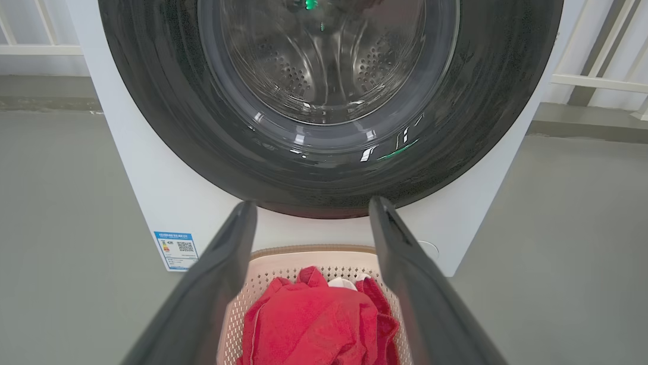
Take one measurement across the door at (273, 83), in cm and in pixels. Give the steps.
Real size ≈ 45.0 cm
Edges: (122, 83), (537, 83)
Size in pixels = 537 − 122 = 415 px
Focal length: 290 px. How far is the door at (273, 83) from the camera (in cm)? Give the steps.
Depth = focal length × real size / size in pixels = 290 × 45.0 / 415 = 31.4 cm
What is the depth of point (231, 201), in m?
0.439
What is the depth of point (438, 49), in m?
0.321
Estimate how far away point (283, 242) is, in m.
0.491
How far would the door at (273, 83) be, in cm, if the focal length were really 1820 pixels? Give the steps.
Depth = focal length × real size / size in pixels = 1820 × 45.0 / 415 = 197.3 cm
